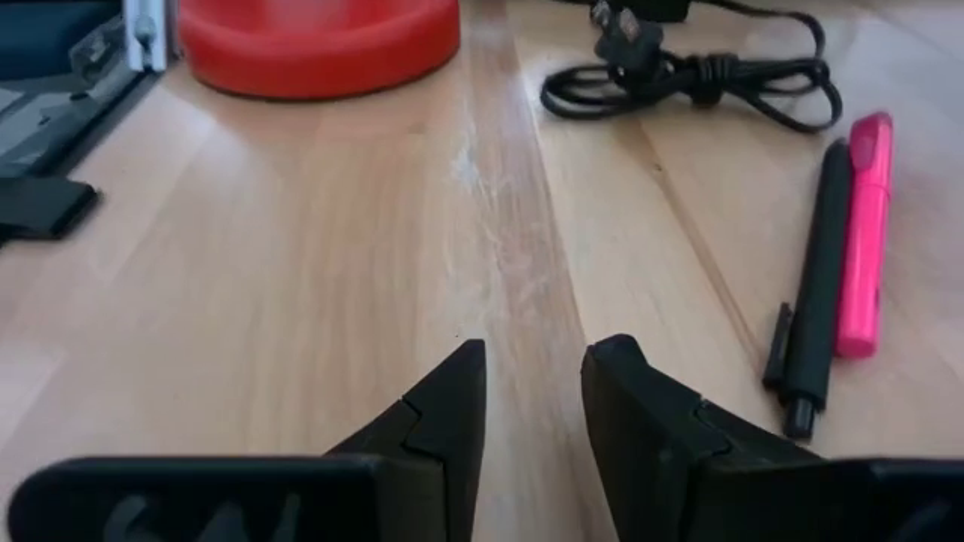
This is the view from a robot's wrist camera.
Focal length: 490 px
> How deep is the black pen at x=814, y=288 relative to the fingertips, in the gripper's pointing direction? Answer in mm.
about 29 millimeters
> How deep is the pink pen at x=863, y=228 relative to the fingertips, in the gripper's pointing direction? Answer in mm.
about 51 millimeters
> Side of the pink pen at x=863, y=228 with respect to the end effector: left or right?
right
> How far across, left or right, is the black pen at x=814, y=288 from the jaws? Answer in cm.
right by 8.1 centimeters
